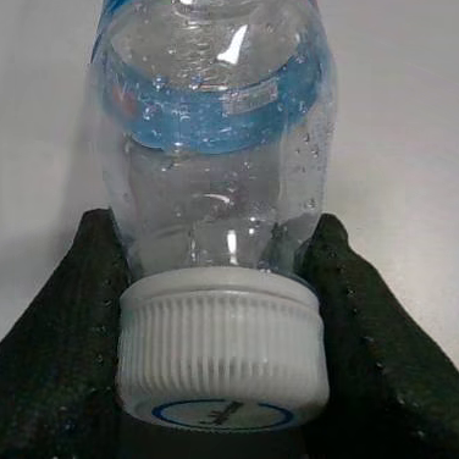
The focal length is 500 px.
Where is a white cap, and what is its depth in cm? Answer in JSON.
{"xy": [219, 353], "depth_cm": 6.3}
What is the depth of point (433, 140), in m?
0.132
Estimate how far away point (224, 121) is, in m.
0.083
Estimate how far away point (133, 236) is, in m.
0.082
